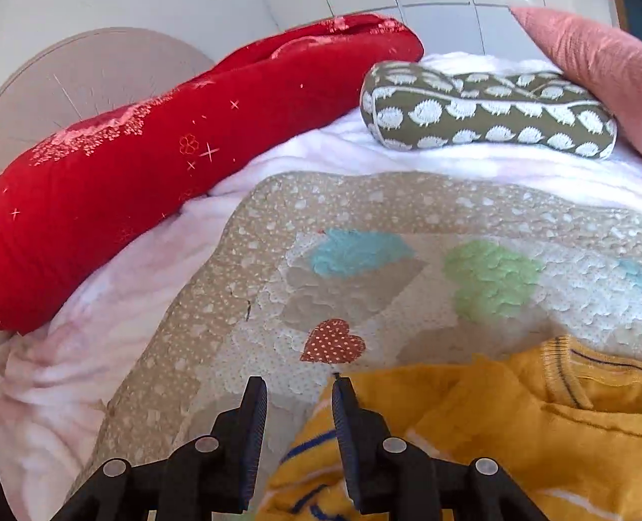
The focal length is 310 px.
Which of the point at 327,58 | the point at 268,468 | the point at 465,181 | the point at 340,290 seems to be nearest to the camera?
the point at 268,468

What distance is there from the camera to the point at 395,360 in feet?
0.699

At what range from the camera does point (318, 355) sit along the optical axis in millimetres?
230

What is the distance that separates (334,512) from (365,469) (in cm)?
9.5

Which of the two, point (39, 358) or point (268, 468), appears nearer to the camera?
point (268, 468)

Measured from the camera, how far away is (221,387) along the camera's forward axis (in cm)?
23.0

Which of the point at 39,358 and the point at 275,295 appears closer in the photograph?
the point at 275,295

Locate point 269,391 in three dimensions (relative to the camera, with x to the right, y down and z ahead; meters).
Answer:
(-0.039, 0.099, 0.218)

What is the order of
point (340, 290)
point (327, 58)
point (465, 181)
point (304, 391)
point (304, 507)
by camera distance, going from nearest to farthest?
point (304, 507)
point (304, 391)
point (340, 290)
point (465, 181)
point (327, 58)

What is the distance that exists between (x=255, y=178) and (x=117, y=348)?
11.81 inches

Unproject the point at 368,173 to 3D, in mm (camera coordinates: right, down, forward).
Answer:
(60, -108, 371)

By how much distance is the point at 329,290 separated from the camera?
0.895 ft

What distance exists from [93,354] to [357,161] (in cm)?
42.8

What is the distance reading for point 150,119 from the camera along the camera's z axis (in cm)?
39.5

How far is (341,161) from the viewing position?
0.408m

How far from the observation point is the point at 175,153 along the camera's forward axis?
42.0 centimetres

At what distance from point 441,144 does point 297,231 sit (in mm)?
238

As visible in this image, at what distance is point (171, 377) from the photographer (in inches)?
9.70

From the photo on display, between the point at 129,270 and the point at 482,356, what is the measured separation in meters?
0.487

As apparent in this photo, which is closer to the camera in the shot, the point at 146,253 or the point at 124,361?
the point at 124,361

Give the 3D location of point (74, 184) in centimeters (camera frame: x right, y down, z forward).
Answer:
(-37.7, -13.6, 35.9)

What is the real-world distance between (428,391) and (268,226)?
26.3 cm

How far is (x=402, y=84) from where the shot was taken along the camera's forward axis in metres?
0.361
